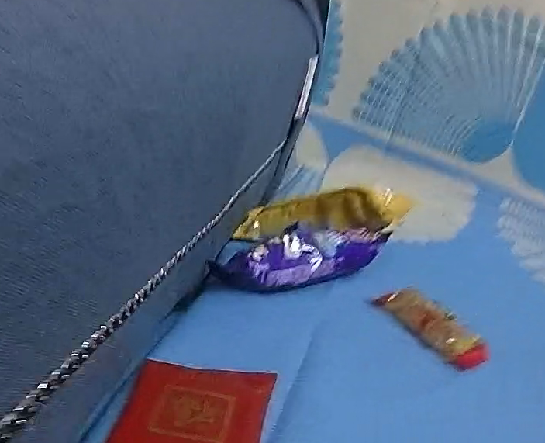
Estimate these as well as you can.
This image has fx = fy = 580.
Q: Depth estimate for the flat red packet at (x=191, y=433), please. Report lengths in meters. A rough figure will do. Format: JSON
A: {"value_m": 0.20}
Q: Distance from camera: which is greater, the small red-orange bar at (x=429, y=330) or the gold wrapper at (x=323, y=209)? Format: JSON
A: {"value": "gold wrapper"}
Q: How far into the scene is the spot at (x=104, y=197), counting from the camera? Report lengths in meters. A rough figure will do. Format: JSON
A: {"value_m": 0.16}
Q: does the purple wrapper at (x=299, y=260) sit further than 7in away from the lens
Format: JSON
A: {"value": true}
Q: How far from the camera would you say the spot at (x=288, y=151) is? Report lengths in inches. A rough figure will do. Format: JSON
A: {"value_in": 19}
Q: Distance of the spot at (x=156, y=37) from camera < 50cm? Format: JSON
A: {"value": true}
